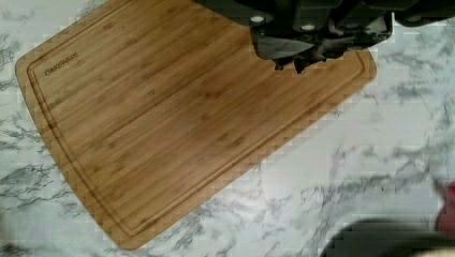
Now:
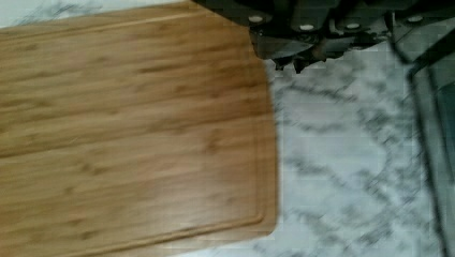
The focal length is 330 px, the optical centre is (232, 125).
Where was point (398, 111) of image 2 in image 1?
out of view
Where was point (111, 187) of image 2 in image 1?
[235, 100]
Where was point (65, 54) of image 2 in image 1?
[139, 18]
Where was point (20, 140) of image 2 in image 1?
[143, 100]
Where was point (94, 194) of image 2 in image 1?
[225, 111]
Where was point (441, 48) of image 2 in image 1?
out of view
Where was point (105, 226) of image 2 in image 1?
[247, 130]
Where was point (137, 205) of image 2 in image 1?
[262, 103]
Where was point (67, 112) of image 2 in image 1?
[167, 62]
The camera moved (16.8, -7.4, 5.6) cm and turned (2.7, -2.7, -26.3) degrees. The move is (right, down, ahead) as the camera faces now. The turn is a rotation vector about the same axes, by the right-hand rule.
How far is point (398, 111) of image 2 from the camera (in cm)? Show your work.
Match in image 1: out of view, so can't triangulate
Depth by eye ≈ 41.9 cm
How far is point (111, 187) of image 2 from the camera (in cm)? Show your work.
Match in image 1: (235, 100)
Lens distortion: small
Without the rotation = (235, 100) rotated by (-2.7, 2.7, 26.3) degrees = (257, 122)
Parallax in x = 257 - 111 = 146 px
Pixels from centre = 257 - 232 = 25 px
Depth = (focal length · move right - pixels from centre · move ahead) / parallax = (330 · 16.8 - 25 · 5.6) / 146 = (5544 - 140) / 146 = 5404 / 146 = 37.0 cm
